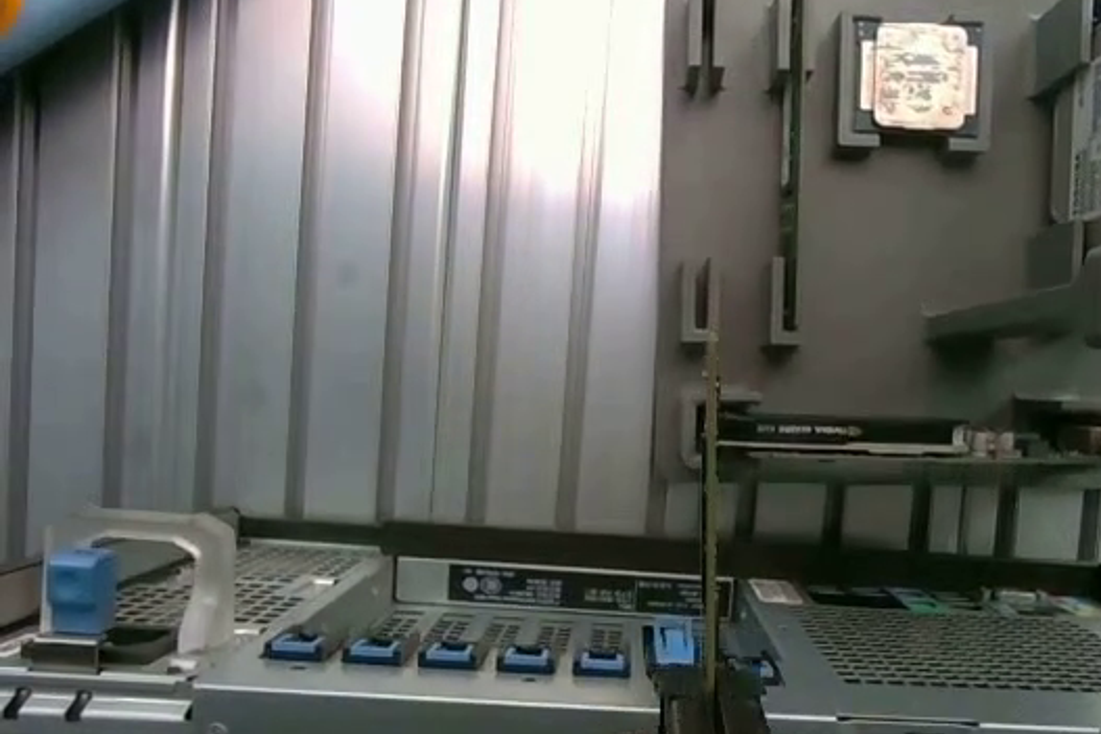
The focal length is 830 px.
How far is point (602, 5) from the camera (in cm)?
35.5
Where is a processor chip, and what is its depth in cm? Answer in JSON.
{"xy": [926, 63], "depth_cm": 34.0}
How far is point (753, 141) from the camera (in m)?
0.352
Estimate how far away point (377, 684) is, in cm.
20.2
